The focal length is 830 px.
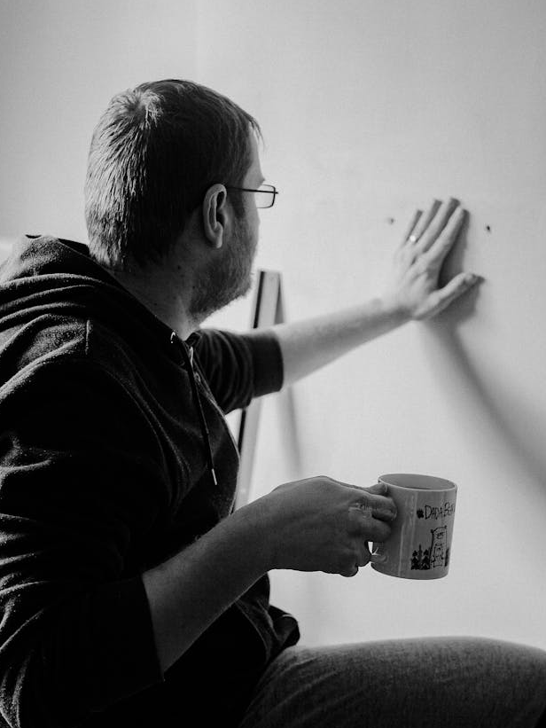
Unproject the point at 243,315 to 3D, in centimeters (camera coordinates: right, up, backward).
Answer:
(-6, 10, -173)

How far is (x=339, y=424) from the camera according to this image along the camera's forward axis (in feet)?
5.09

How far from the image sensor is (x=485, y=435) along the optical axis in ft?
4.33

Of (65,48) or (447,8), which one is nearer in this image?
(447,8)

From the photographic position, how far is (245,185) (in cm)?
112

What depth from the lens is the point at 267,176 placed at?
1.60 m

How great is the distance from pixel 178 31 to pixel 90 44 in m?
0.36

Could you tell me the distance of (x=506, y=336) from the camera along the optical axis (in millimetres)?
1268

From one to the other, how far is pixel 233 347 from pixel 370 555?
1.87ft

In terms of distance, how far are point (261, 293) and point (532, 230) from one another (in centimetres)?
61

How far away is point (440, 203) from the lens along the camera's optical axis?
132cm

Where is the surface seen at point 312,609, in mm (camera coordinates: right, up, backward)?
(79, -490, -1661)

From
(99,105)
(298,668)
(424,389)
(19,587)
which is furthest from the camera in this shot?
(99,105)

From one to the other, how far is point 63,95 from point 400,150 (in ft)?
3.67

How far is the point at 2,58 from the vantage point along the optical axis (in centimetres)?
231

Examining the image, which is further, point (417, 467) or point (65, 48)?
point (65, 48)

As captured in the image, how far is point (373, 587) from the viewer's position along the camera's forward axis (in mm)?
1518

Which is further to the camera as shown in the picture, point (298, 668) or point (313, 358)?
point (313, 358)

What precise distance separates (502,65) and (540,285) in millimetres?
326

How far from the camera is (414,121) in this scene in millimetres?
1335

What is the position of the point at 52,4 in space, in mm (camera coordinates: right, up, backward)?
(-563, 918, -2114)

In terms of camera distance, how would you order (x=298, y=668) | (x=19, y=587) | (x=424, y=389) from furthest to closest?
(x=424, y=389) → (x=298, y=668) → (x=19, y=587)

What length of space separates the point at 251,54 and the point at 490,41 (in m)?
0.53
